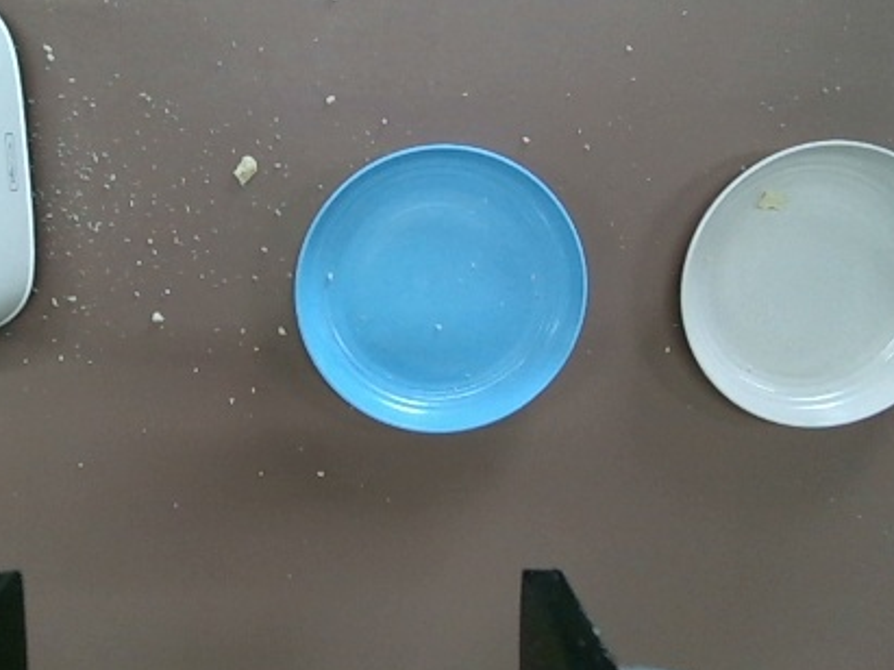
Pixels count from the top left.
The lateral correction needed for the blue plate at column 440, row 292 is to the right.
Measured along the approach axis, the fingertips are short of the blue plate by 424 mm.
